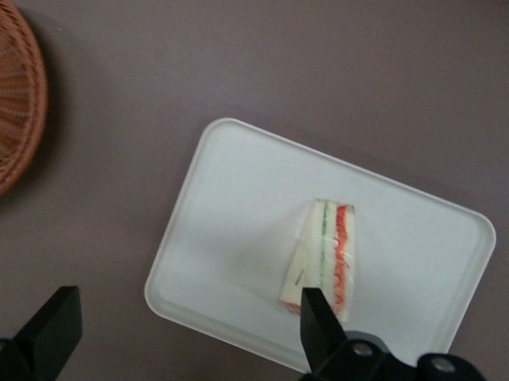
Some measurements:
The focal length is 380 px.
<question>how far is the hand from the sandwich at the finger tips</question>
<answer>About 33.6 cm from the sandwich.</answer>
<question>Must the end effector translate rightward to align with the cream tray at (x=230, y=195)?</question>
<answer>yes</answer>
<question>Along the gripper's axis, how far is the cream tray ahead of the jaws?</question>
<answer>About 30.7 cm, forward only.</answer>
